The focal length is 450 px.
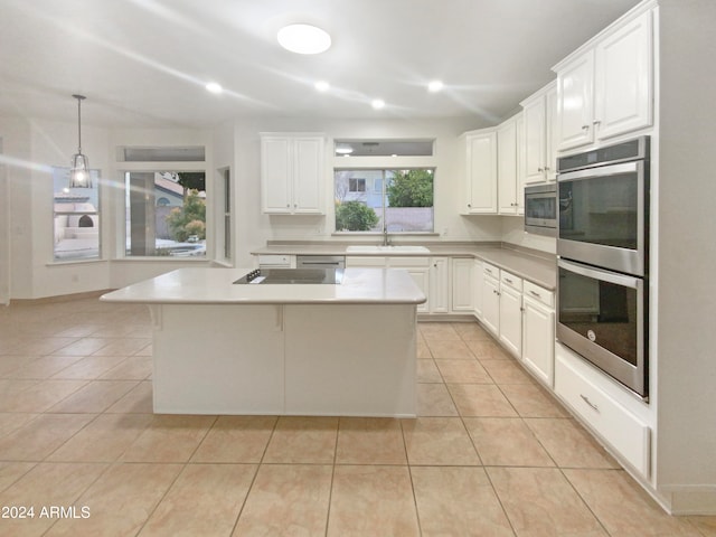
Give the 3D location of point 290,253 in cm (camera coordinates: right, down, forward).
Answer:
(-76, -17, 502)

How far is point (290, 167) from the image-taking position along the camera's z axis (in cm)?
530

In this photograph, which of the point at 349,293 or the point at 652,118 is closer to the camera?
the point at 652,118

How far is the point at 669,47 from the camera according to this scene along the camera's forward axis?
71.0 inches

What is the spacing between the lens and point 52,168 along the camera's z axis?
6.12 m

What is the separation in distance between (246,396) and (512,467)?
158 cm

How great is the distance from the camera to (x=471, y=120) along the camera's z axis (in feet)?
18.2

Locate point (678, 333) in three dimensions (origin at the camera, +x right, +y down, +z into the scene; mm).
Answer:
(1321, 270, 1836)

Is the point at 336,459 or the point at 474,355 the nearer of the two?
the point at 336,459

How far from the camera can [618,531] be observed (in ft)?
5.78

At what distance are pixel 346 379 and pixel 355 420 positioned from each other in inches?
9.7

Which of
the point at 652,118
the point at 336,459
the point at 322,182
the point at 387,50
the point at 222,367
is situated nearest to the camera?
the point at 652,118

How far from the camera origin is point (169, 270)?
22.2 ft

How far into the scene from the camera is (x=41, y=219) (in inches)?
238

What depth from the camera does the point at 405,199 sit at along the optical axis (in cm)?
580

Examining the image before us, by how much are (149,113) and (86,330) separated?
2.69m

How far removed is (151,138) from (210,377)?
16.2 ft

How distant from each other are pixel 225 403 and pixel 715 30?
3.05 m

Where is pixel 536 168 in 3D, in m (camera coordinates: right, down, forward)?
(1.49, -0.83, 3.71)

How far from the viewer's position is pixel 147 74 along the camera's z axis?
4.04m

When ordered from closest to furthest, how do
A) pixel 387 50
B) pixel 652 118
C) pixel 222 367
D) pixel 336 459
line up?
pixel 652 118 < pixel 336 459 < pixel 222 367 < pixel 387 50

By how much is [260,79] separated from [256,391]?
2.89 meters
